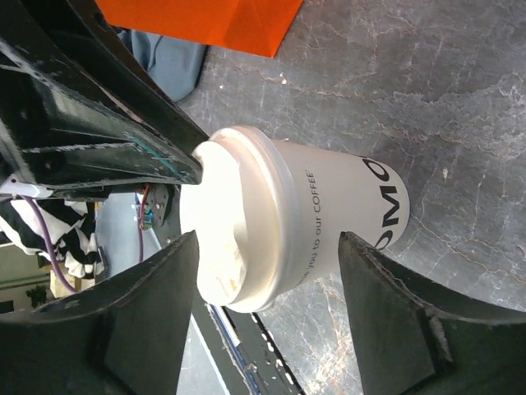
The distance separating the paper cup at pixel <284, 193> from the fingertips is 21 mm.
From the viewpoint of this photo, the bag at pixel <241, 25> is 273 mm away.
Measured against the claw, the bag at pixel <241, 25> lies left.
